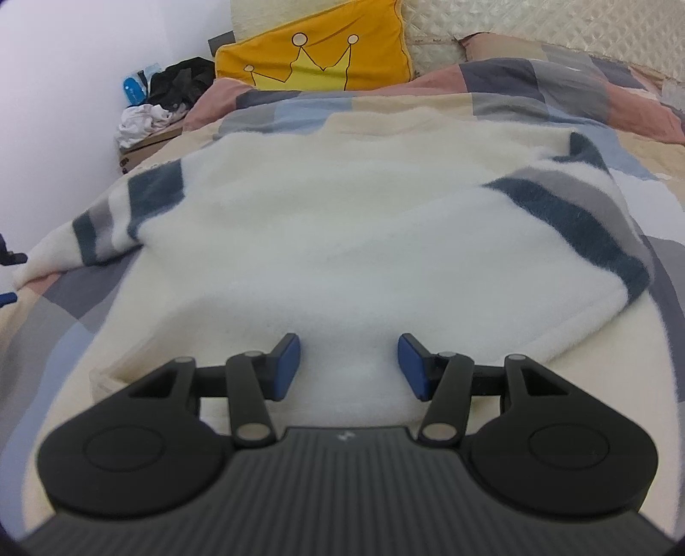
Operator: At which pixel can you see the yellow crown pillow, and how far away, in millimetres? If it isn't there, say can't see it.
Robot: (317, 56), 753 mm
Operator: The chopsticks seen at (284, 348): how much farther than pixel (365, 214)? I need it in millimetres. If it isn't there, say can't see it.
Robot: can't see it
